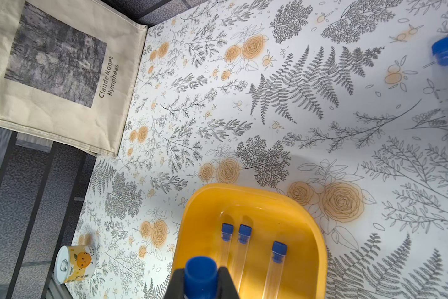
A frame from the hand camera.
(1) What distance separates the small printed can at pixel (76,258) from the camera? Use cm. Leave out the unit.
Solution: 47.5
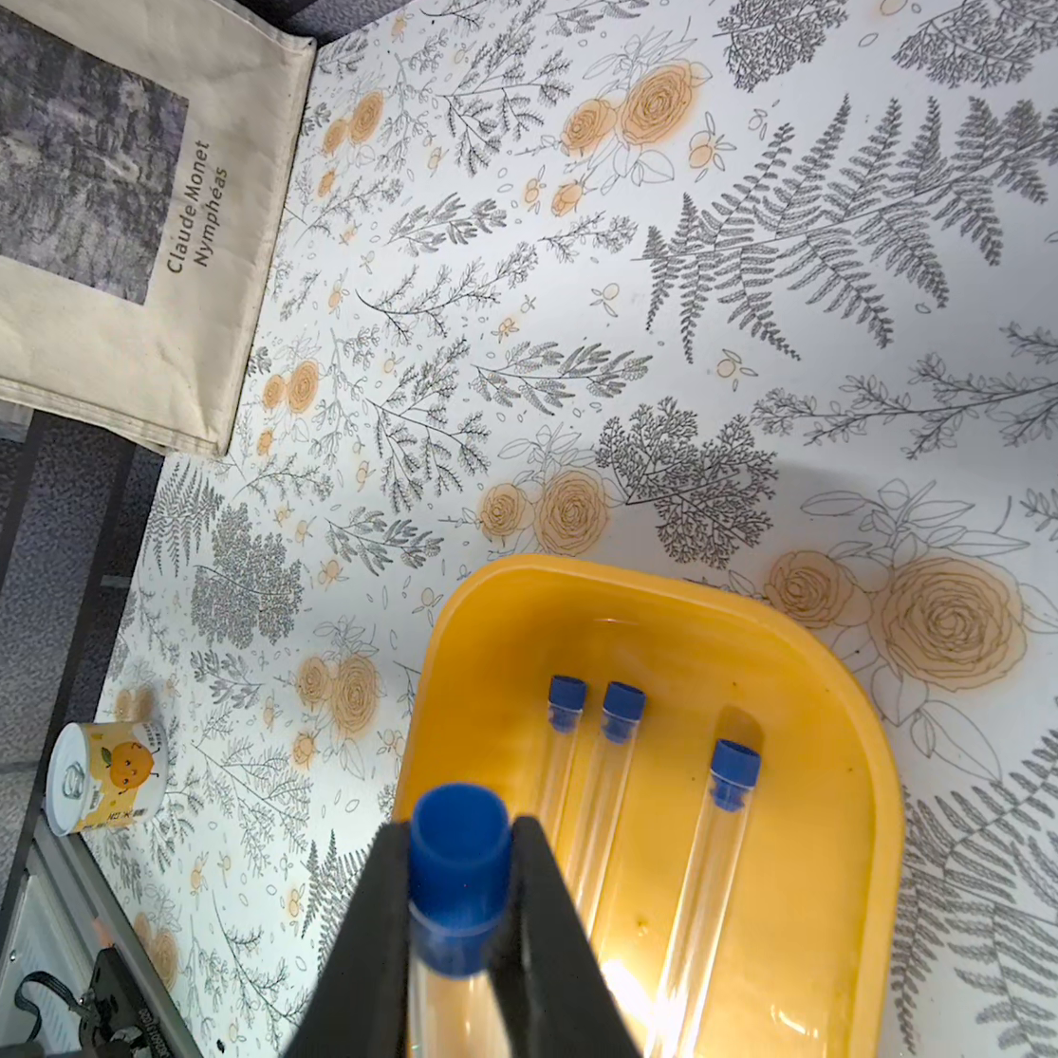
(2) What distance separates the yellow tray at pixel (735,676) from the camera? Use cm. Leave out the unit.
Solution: 24.0
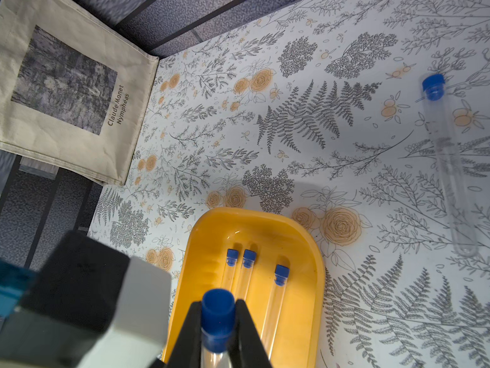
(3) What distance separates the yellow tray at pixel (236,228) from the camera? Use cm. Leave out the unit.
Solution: 29.9
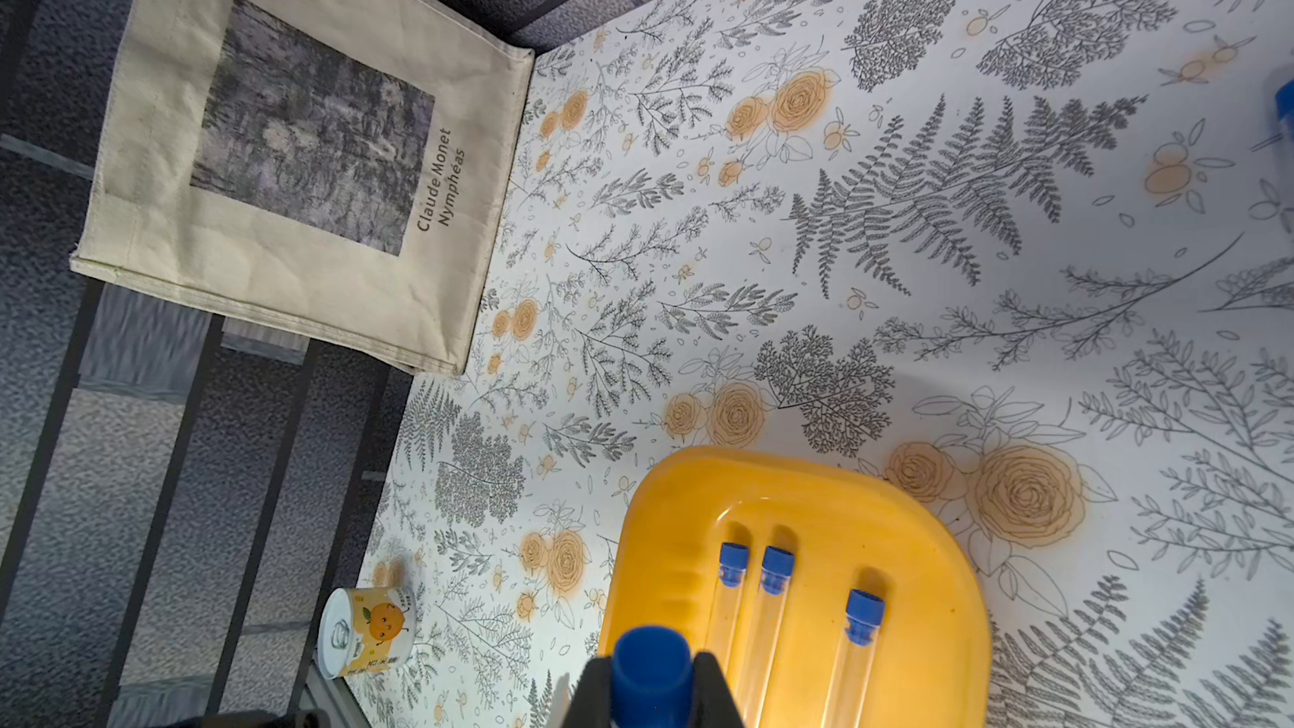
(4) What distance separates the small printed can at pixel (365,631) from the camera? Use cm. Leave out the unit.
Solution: 47.3
